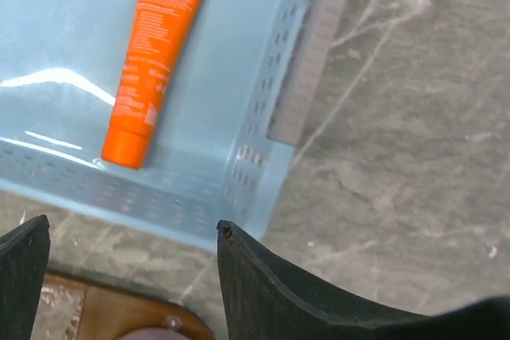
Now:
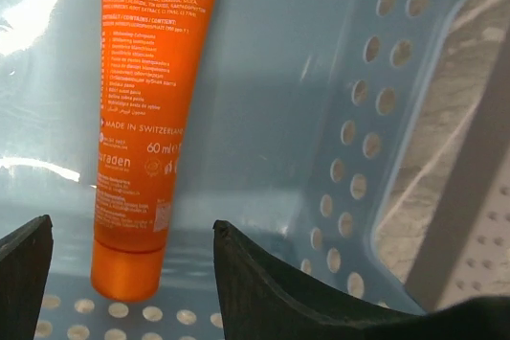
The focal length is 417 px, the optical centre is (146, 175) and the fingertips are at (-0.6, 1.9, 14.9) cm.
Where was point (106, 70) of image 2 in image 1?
[134, 29]
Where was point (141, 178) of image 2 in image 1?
[142, 88]
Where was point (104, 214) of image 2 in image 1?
[118, 108]
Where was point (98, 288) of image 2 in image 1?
[105, 157]
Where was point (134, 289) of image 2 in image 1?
[127, 158]
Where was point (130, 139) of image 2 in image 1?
[140, 66]
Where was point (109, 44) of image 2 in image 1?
[138, 16]
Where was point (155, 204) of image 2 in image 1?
[148, 106]
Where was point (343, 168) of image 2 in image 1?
[262, 103]
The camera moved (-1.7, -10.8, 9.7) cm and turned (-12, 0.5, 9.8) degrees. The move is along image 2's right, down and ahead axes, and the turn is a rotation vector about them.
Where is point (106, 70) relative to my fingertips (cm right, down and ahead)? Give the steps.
Match in image 1: (134, 29)
Lens distortion: small
Without the rotation = (134, 29) rotated by (12, -0.5, -9.8) degrees = (94, -73)
Disparity in y = -73 - 70 = -143 px
Pixels from centre = -73 - 175 = -248 px
Depth = (focal length * move down - pixels from centre * move ahead) / disparity = (417 * (-10.8) - (-248) * 9.7) / (-143) = (-4503.6 - (-2405.6)) / (-143) = -2098 / (-143) = 14.7 cm
Right of the camera = (x - centre x) * depth / focal length = (106 - 146) * 14.7 / 417 = -1.4 cm
Down from the camera = (y - centre y) * depth / focal length = (70 - 175) * 14.7 / 417 = -3.7 cm
Offset = (right, down, depth) - fingertips = (-1.4, -3.7, 14.7) - (-0.6, 1.9, 14.9) = (-0.8, -5.6, -0.2) cm
Is that point where the fingertips would close? no
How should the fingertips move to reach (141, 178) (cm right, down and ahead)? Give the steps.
Match in image 1: (142, 88)
Lens distortion: small
Without the rotation = (142, 88) rotated by (12, -0.5, -9.8) degrees = (114, -6)
Disparity in y = -6 - 178 = -184 px
Pixels from centre = -6 - 175 = -181 px
Depth = (focal length * move down - pixels from centre * move ahead) / disparity = (417 * (-10.8) - (-181) * 9.7) / (-184) = (-4503.6 - (-1755.7)) / (-184) = -2747.9 / (-184) = 14.9 cm
Right of the camera = (x - centre x) * depth / focal length = (141 - 146) * 14.9 / 417 = -0.2 cm
Down from the camera = (y - centre y) * depth / focal length = (178 - 175) * 14.9 / 417 = 0.1 cm
Offset = (right, down, depth) - fingertips = (-0.2, 0.1, 14.9) - (-0.6, 1.9, 14.9) = (0.4, -1.8, 0.0) cm
Is that point where the fingertips would close? maybe
